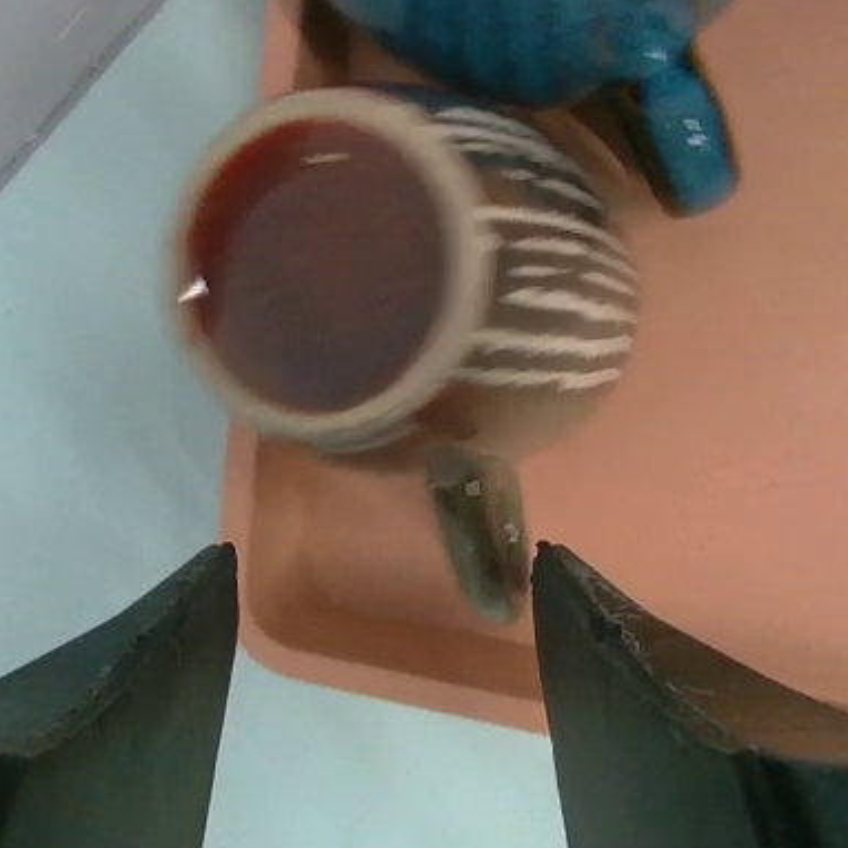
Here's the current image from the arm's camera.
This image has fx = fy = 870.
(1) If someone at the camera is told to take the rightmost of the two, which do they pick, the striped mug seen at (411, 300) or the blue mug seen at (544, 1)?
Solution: The blue mug.
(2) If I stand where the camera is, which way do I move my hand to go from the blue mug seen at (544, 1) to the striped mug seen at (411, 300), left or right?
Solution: Left.
